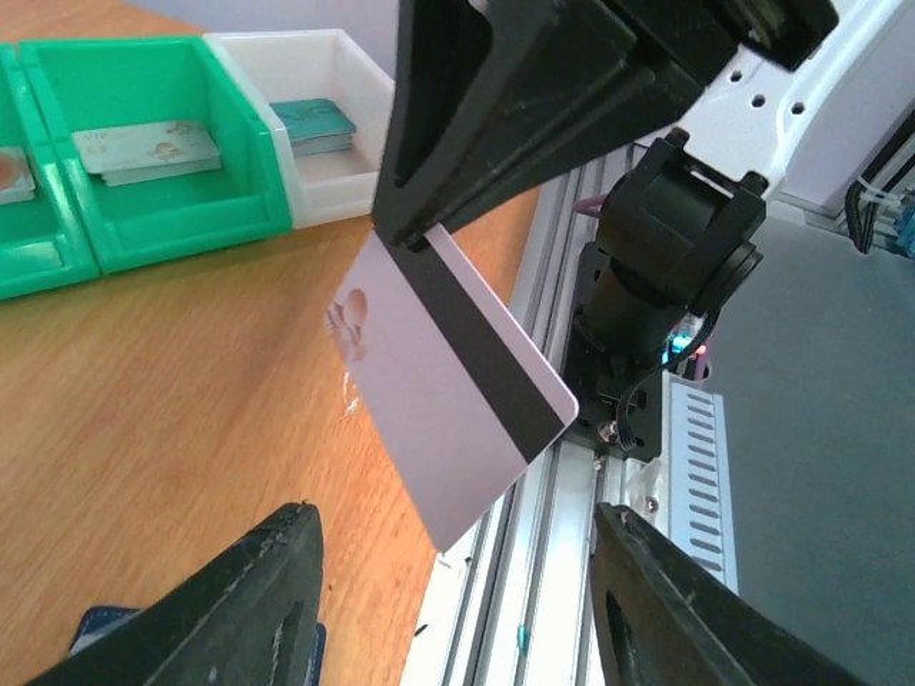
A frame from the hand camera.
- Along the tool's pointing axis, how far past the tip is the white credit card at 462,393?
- 40 mm
